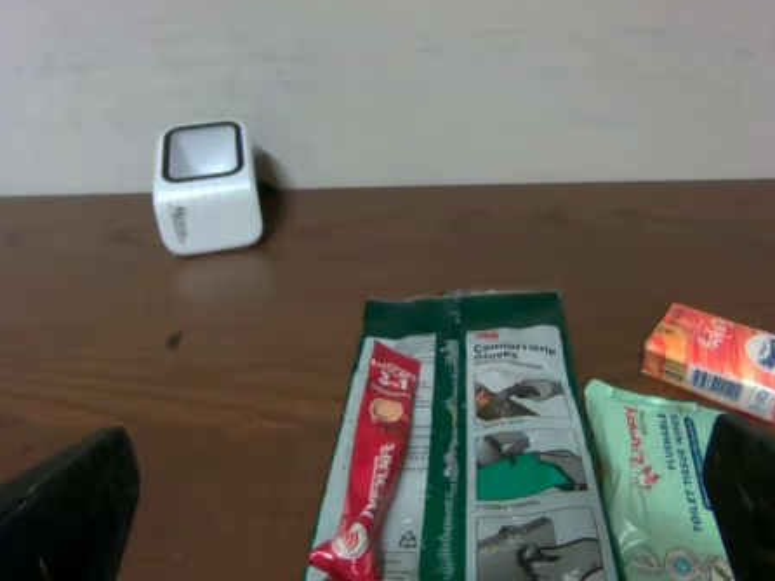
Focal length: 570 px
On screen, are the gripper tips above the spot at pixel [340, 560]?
Yes.
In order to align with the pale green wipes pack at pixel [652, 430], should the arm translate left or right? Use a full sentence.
Horizontally, the pale green wipes pack at pixel [652, 430] is offset from the gripper to the right.
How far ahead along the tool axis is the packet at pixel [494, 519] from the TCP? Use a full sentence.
The approach-axis offset between the TCP and the packet at pixel [494, 519] is 10.8 cm.
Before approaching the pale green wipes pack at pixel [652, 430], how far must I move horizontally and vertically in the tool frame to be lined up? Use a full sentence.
To center the pale green wipes pack at pixel [652, 430] on the tool axis, the gripper moves 11.6 cm right and 11.4 cm down.
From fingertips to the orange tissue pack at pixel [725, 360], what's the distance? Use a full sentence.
The gap between the jaw tips and the orange tissue pack at pixel [725, 360] is about 29.0 cm.
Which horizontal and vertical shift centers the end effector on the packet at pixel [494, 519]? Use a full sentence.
To face the packet at pixel [494, 519] head-on, the hand should translate 3.7 cm right and 13.4 cm down.
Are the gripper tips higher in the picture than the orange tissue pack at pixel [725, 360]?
No.
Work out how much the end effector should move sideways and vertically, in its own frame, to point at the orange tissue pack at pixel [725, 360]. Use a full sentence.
The in-plane displacement from the gripper axis to the orange tissue pack at pixel [725, 360] amounts to 17.9 cm right and 11.2 cm down.
